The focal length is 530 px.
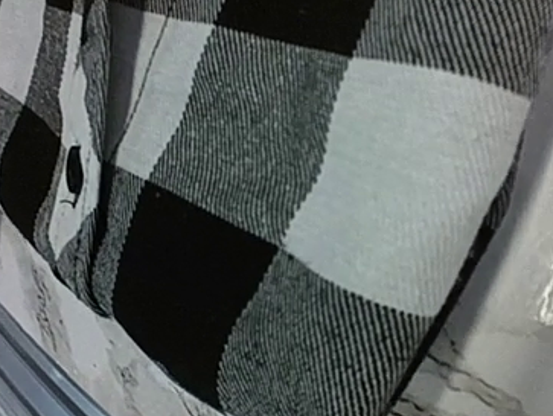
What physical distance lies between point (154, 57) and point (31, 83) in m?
0.072

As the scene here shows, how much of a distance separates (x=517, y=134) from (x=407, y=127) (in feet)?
0.069

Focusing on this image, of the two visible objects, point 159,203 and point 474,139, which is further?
point 159,203

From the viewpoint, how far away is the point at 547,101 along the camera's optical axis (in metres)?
0.103

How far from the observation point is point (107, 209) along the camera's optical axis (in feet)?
0.535

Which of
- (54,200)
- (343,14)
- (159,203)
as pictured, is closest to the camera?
(343,14)

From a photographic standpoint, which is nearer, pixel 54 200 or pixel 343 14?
pixel 343 14

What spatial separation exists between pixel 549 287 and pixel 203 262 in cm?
8.4

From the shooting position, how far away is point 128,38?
0.165m

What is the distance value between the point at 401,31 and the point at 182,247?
3.11 inches

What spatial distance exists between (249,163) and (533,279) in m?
0.072

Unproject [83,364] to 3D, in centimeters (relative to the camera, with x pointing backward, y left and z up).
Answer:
(-20.8, 8.3, -6.6)

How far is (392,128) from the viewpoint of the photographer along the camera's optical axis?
0.324ft

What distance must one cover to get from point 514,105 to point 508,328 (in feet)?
0.169

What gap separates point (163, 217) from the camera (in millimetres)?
146

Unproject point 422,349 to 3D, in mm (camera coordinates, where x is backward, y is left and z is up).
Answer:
(-99, -29, -28)

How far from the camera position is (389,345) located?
0.097m

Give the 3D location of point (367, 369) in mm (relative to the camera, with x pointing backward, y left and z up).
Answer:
(-98, -18, -31)

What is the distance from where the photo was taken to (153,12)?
0.158 m

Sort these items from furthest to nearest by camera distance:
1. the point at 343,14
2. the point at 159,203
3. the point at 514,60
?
the point at 159,203
the point at 343,14
the point at 514,60

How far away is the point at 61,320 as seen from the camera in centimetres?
21.7

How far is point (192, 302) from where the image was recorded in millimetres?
134

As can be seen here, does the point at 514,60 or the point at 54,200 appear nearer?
the point at 514,60
